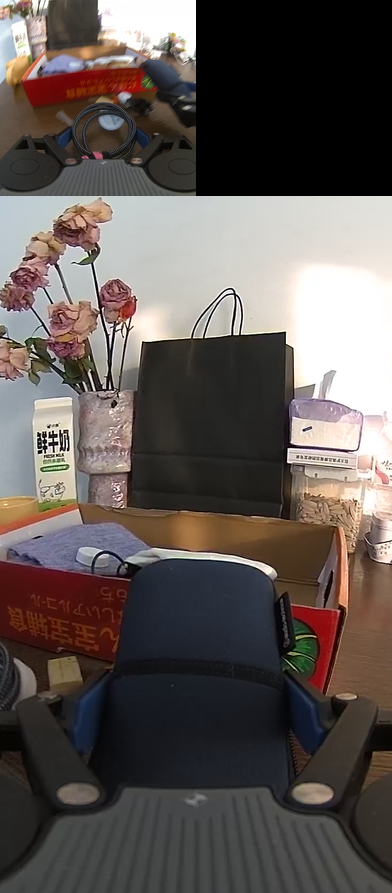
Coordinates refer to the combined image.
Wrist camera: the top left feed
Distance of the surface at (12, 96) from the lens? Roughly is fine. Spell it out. twenty-six centimetres
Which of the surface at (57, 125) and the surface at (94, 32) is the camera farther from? the surface at (94, 32)
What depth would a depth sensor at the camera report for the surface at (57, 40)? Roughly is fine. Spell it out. forty-nine centimetres
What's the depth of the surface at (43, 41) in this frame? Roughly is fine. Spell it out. forty-seven centimetres
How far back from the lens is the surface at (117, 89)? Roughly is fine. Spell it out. twenty-four centimetres
